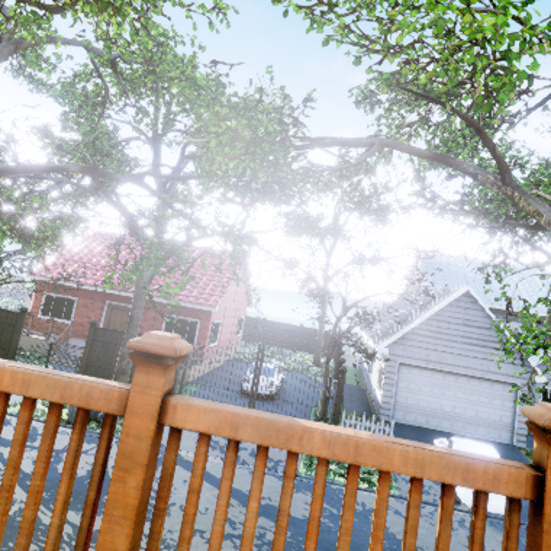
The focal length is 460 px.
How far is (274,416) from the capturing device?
4.38ft

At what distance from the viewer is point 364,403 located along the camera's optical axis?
25.5 meters

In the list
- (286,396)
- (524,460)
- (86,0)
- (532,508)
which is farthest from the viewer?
(286,396)

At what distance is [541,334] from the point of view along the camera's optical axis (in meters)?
9.21

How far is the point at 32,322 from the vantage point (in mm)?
24640

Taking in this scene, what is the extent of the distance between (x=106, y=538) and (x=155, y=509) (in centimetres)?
13

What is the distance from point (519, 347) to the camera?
9.57m

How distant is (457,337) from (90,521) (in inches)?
815

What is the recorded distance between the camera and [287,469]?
132 centimetres

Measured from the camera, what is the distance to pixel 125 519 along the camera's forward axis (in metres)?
1.33

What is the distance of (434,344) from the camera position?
66.6 ft

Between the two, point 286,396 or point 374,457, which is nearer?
point 374,457

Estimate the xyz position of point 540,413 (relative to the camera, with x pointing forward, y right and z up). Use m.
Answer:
(1.22, 0.69, -0.35)

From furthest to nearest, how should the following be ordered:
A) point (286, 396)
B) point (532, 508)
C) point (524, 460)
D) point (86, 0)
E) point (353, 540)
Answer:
1. point (286, 396)
2. point (524, 460)
3. point (353, 540)
4. point (86, 0)
5. point (532, 508)

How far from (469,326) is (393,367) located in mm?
3708

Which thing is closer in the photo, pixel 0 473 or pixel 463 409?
pixel 0 473

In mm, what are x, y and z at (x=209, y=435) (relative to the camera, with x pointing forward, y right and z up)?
(1350, -174, -425)

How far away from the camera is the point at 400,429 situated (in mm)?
19730

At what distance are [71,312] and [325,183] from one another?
65.7 feet

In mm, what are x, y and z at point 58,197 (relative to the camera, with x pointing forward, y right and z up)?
(46535, -21334, 8007)

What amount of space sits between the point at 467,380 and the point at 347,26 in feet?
59.0

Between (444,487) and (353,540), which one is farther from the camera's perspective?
(353,540)

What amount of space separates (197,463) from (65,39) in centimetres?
1278
